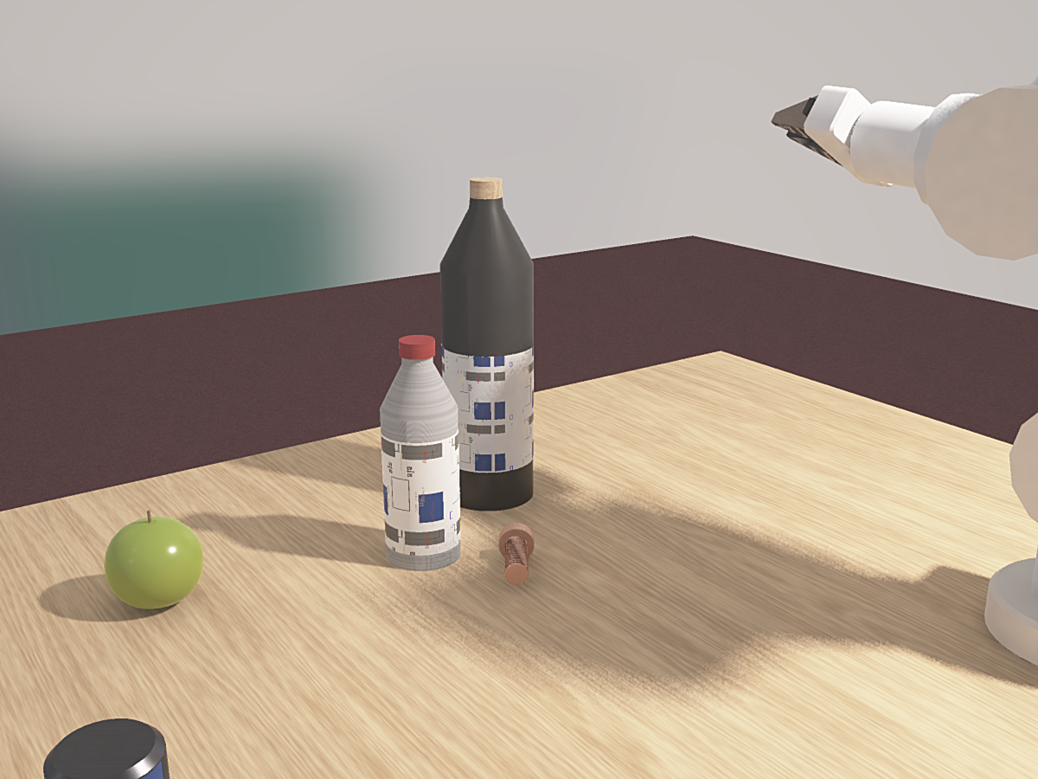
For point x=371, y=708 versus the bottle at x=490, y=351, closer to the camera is point x=371, y=708.
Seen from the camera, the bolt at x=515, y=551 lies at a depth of 944 mm.
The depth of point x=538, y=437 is 1272 mm.
